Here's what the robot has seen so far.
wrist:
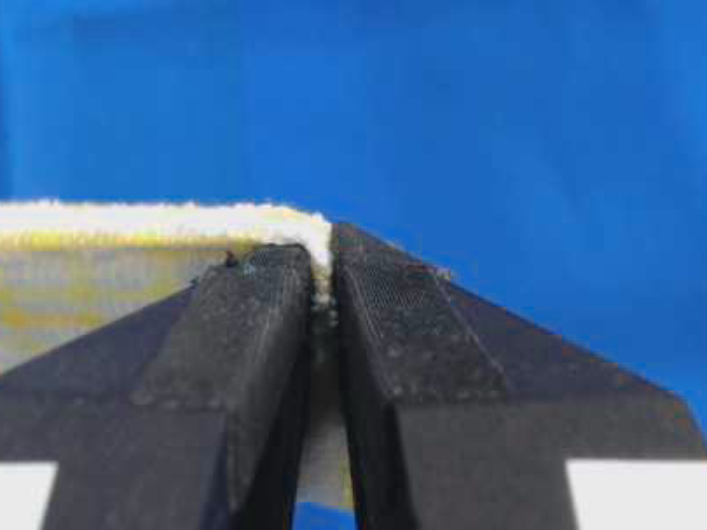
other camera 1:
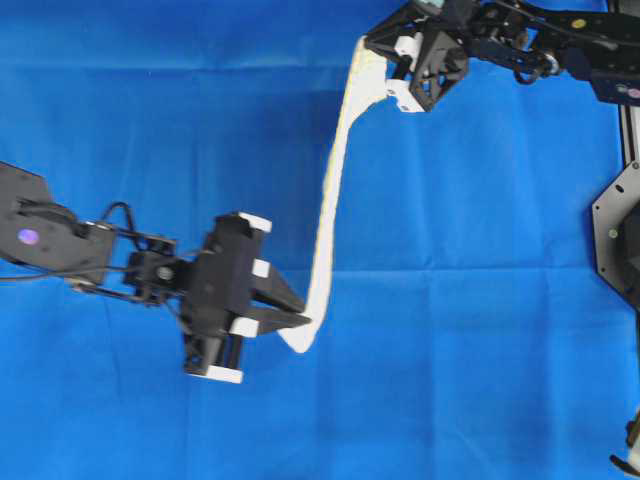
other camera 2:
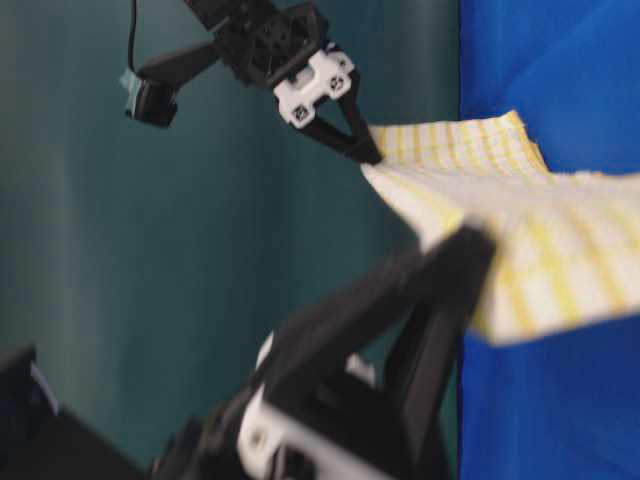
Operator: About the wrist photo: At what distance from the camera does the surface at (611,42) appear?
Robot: 36.2 centimeters.
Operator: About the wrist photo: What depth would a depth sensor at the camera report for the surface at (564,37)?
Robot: 36.1 centimeters.
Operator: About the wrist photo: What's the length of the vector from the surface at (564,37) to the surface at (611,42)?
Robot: 1.6 centimeters.
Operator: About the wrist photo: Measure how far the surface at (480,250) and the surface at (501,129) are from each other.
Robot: 4.2 centimeters.
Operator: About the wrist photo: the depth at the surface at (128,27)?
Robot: 34.8 centimeters.
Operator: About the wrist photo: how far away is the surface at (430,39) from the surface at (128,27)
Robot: 9.7 centimeters.
